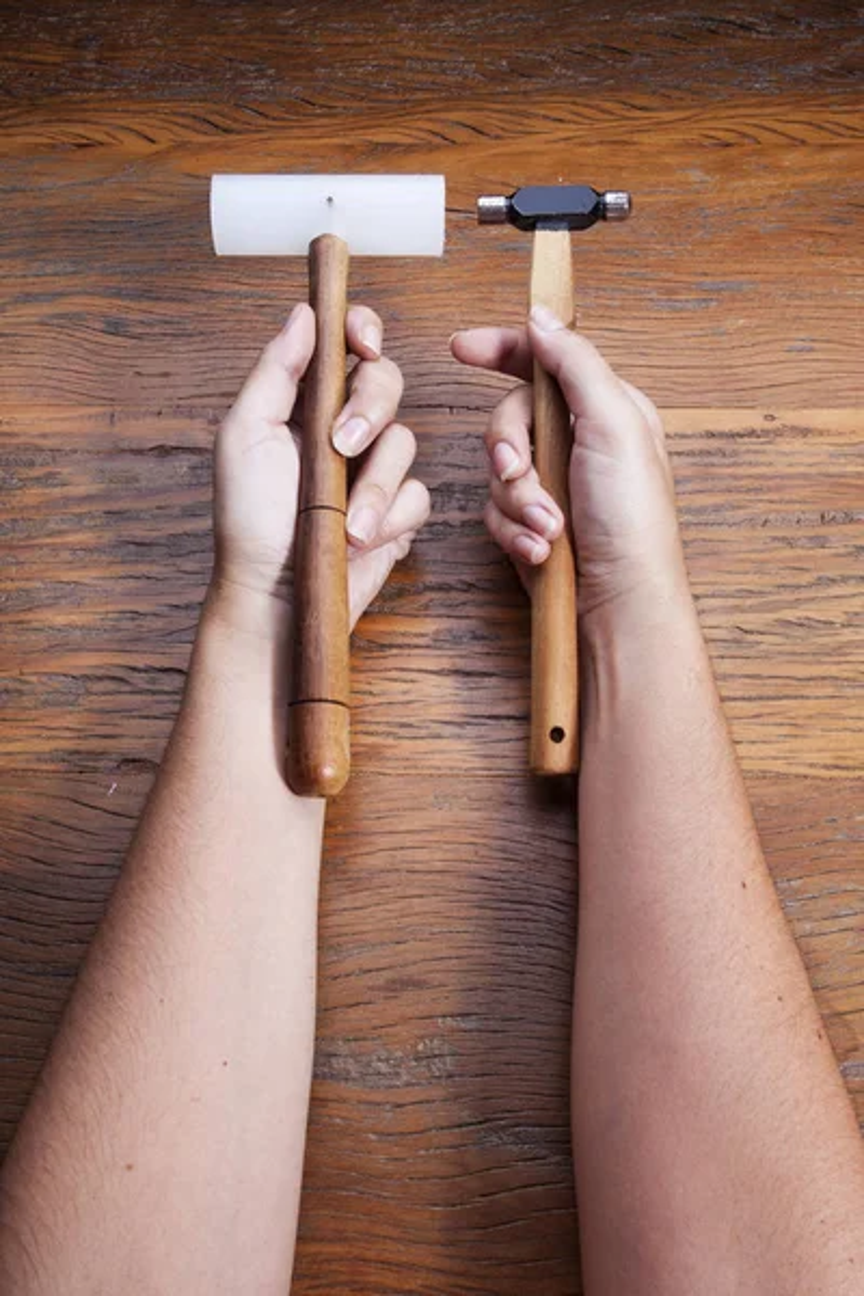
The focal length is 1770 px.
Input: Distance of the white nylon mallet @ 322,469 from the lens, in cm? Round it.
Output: 68 cm
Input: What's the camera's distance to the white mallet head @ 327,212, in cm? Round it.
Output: 74 cm
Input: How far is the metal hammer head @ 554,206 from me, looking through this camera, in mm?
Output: 742 mm
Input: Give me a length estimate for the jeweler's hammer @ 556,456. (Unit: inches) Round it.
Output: 9 in
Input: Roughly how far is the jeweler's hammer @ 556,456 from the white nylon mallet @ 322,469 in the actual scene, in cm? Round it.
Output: 10 cm
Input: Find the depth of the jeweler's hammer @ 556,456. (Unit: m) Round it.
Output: 0.72 m
